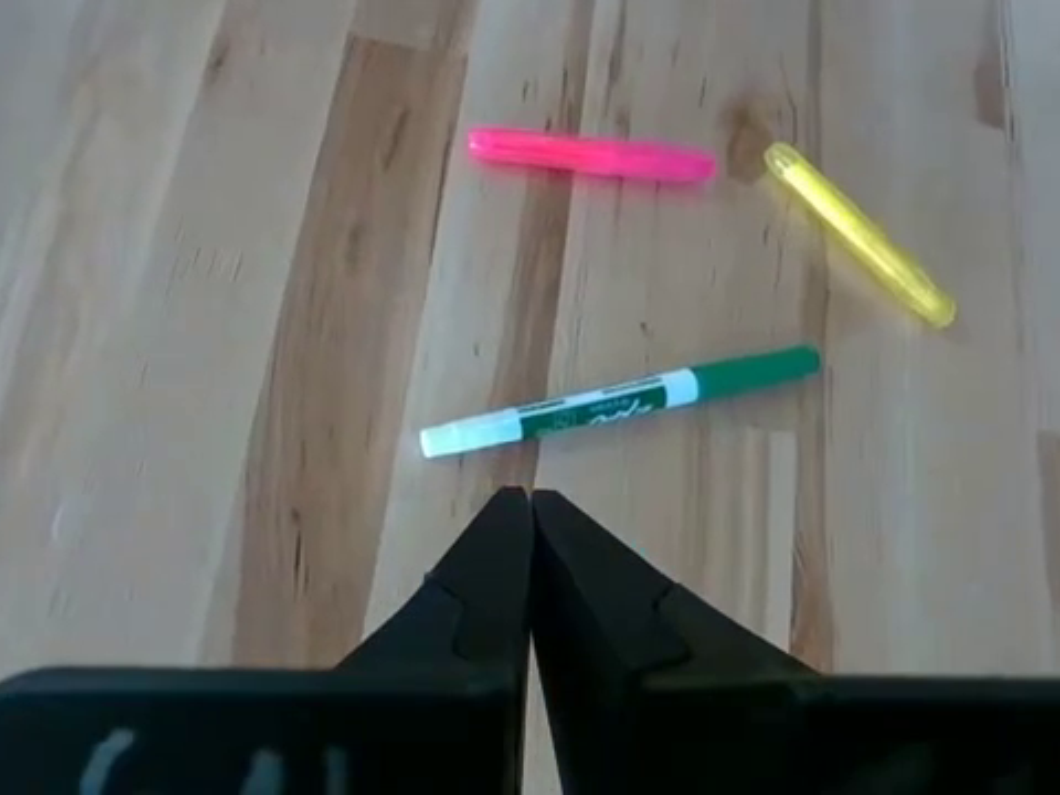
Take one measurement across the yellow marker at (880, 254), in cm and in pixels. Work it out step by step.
Physical span ≈ 8.9 cm
Edges: (772, 146), (948, 322)
Span in pixels = √((948 − 772)² + (322 − 146)²) = 249 px
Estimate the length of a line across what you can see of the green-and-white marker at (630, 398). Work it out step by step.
Physical span ≈ 13.7 cm
Edges: (423, 443), (820, 357)
Span in pixels = √((820 − 423)² + (443 − 357)²) = 406 px
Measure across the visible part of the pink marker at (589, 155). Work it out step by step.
Physical span ≈ 8.8 cm
Edges: (468, 143), (714, 168)
Span in pixels = √((714 − 468)² + (168 − 143)²) = 247 px
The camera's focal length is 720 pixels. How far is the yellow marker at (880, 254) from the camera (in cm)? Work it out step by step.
Depth = focal length × physical span / span in pixels = 720 × 8.9 / 249 = 25.7 cm
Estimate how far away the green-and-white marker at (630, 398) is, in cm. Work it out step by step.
Depth = focal length × physical span / span in pixels = 720 × 13.7 / 406 = 24.3 cm
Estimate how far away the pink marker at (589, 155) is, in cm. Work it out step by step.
Depth = focal length × physical span / span in pixels = 720 × 8.8 / 247 = 25.7 cm
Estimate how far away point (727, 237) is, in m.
0.26
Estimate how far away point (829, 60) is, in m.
0.28
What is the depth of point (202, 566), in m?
0.20
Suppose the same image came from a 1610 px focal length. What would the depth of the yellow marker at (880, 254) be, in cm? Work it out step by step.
Depth = focal length × physical span / span in pixels = 1610 × 8.9 / 249 = 57.5 cm
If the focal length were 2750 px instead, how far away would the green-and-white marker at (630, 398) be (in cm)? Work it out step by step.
Depth = focal length × physical span / span in pixels = 2750 × 13.7 / 406 = 92.8 cm
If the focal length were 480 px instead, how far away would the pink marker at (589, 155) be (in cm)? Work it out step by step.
Depth = focal length × physical span / span in pixels = 480 × 8.8 / 247 = 17.1 cm
